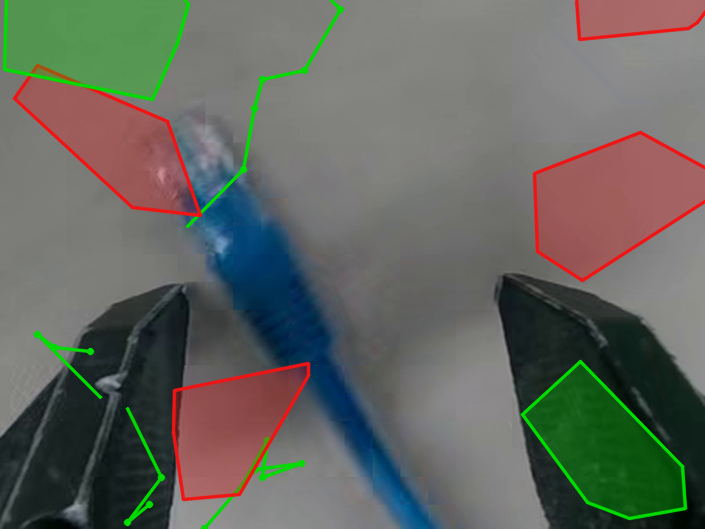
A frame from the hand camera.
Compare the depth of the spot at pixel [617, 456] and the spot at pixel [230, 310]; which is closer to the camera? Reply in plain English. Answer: Between the spot at pixel [617, 456] and the spot at pixel [230, 310], the one that comes first in depth is the spot at pixel [617, 456].
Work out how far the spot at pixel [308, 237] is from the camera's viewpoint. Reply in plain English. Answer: Seen from the camera, the spot at pixel [308, 237] lies at a depth of 10.8 cm.
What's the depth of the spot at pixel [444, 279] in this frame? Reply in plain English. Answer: The estimated depth of the spot at pixel [444, 279] from the camera is 11.4 cm.
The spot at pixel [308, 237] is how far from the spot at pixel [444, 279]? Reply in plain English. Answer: The spot at pixel [444, 279] and the spot at pixel [308, 237] are 2.3 cm apart.
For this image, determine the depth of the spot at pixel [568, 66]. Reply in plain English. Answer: The spot at pixel [568, 66] sits 12.0 cm from the camera.
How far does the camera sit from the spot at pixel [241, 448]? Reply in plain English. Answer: The distance between the lens and the spot at pixel [241, 448] is 10.5 cm.
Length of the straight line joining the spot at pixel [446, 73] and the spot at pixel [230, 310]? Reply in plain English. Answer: Measured in 3D, the distance from the spot at pixel [446, 73] to the spot at pixel [230, 310] is 5.2 cm.
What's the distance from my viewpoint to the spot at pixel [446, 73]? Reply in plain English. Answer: The spot at pixel [446, 73] appears at a camera distance of 11.4 cm.
